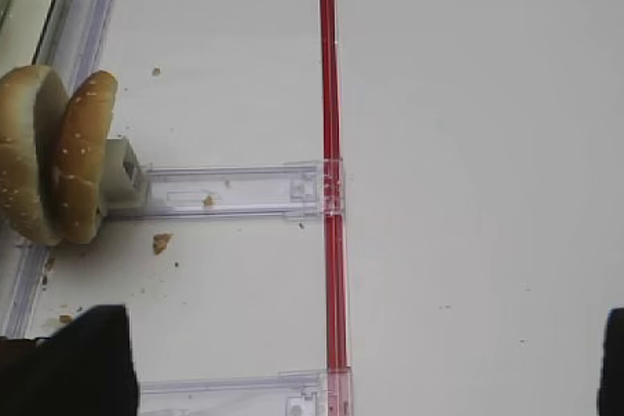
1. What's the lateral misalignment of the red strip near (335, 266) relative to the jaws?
left 1.7 cm
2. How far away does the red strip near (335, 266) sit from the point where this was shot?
37.7 cm
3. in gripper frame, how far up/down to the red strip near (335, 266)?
down 11.3 cm
